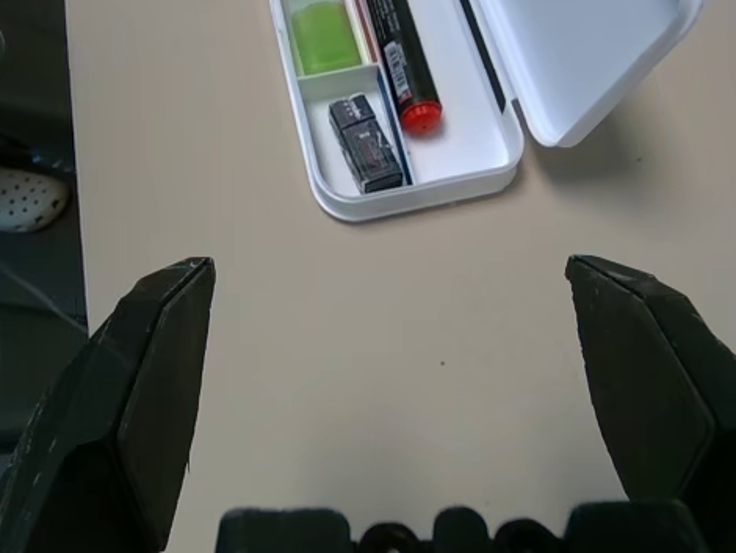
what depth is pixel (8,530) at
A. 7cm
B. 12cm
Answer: A. 7cm
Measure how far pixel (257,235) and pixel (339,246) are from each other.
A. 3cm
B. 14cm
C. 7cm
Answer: A. 3cm
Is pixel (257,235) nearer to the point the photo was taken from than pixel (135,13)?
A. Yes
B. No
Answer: A. Yes
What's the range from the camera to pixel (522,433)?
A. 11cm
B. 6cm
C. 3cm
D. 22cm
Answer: D. 22cm
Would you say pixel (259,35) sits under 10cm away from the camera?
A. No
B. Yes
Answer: A. No
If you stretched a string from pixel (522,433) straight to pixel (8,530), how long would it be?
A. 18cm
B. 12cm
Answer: A. 18cm
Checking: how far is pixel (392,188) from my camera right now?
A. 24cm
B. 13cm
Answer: A. 24cm
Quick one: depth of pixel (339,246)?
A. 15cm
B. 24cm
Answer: B. 24cm
